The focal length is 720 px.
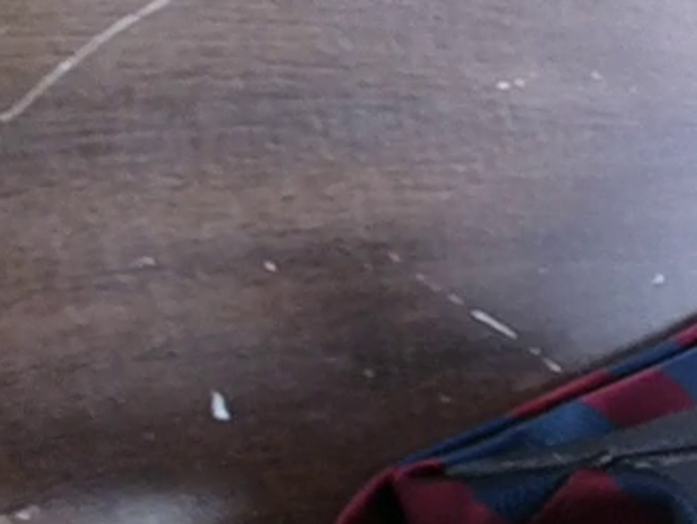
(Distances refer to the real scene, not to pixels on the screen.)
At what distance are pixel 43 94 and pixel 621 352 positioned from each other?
13.8 cm

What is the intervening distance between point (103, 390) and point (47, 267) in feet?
0.06

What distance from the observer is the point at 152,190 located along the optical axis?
4.21 inches

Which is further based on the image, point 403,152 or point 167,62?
point 403,152

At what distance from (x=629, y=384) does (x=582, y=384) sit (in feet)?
0.05

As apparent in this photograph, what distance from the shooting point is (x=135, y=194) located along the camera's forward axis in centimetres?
10.5

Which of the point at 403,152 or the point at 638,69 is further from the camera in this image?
the point at 638,69

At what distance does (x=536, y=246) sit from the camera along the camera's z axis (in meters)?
0.15

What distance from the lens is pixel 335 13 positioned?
0.13m

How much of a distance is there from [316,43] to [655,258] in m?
0.11

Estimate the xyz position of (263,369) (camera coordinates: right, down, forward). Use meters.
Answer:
(-0.014, 0.017, 0.115)

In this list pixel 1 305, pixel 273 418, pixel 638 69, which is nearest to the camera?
pixel 1 305

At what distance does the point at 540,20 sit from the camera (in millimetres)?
157

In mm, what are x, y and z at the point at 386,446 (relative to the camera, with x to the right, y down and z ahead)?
(6, 33, 127)

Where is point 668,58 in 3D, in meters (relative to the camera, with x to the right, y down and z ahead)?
(0.090, -0.060, 0.186)

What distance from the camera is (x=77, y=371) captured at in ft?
0.33

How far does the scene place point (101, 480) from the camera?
0.10 m

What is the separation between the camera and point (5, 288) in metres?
0.09

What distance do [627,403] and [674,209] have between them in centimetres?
6.0

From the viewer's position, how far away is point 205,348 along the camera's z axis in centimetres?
11.0

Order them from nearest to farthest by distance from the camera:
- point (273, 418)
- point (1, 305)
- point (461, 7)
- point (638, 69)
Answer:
point (1, 305), point (273, 418), point (461, 7), point (638, 69)

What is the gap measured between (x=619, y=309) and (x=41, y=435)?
0.431ft
